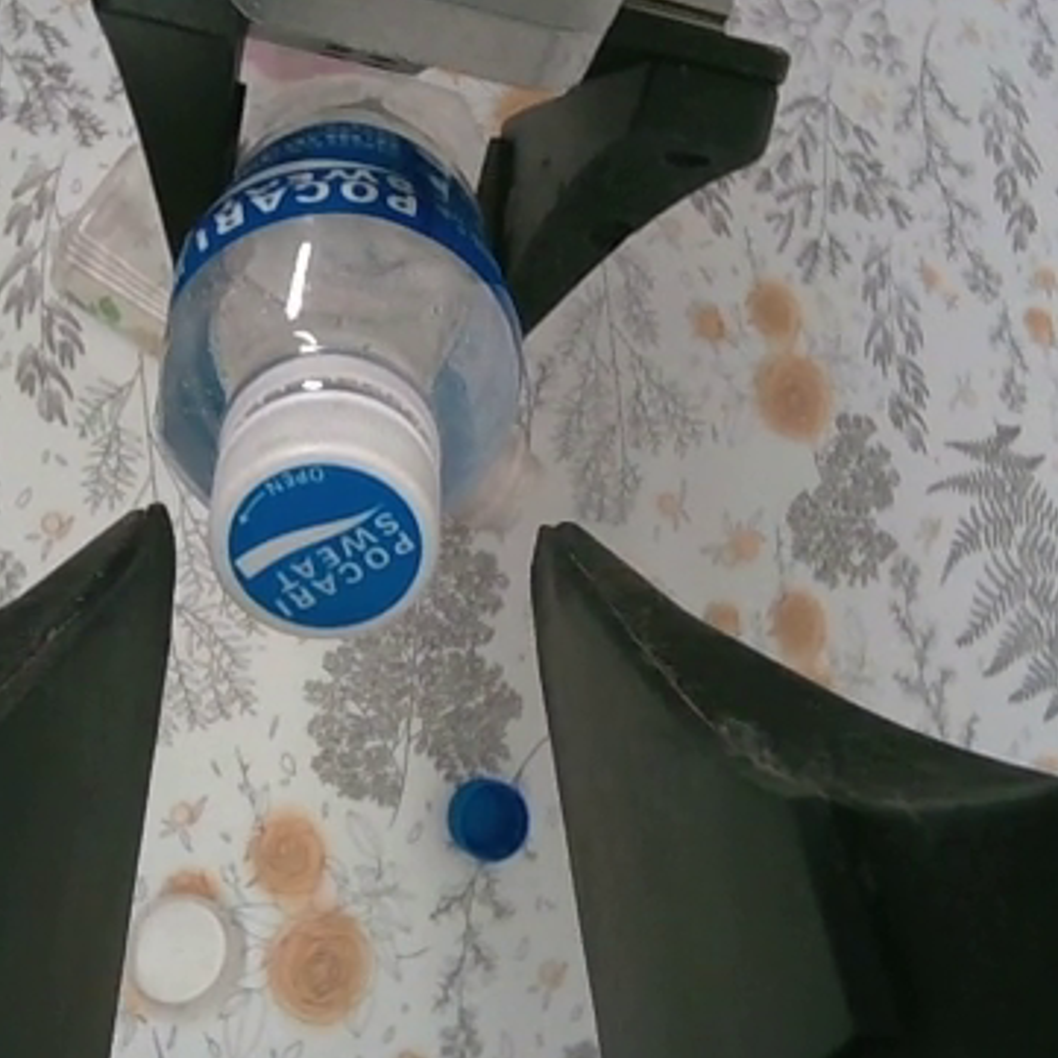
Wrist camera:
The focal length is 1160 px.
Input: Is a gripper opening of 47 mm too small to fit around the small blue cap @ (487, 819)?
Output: No
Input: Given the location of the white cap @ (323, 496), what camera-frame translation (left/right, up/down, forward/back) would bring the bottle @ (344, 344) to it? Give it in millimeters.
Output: 2 mm left, then 20 mm down, then 25 mm back
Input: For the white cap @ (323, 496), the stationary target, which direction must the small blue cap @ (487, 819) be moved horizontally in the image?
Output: Left
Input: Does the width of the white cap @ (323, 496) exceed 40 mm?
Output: No
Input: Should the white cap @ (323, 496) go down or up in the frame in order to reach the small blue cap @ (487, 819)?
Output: Down
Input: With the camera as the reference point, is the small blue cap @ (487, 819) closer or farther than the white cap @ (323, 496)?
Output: Farther
